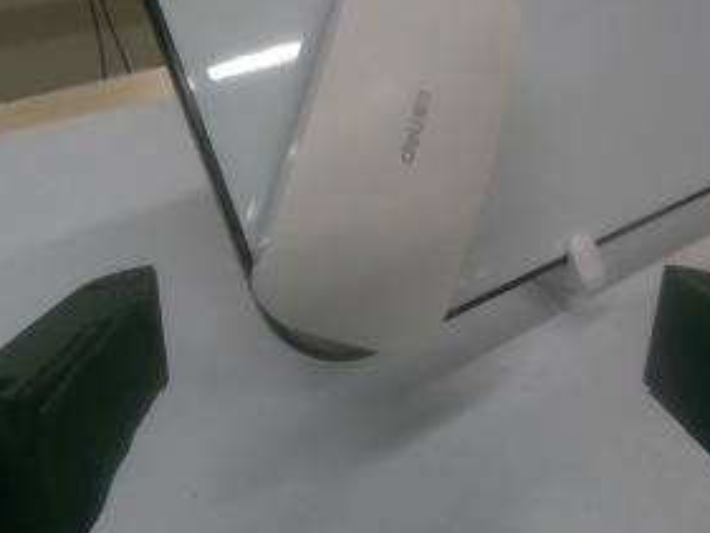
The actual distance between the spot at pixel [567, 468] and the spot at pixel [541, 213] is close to 0.093m.
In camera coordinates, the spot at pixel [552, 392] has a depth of 0.206m.
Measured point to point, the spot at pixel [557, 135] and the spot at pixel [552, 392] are 0.100m apart.
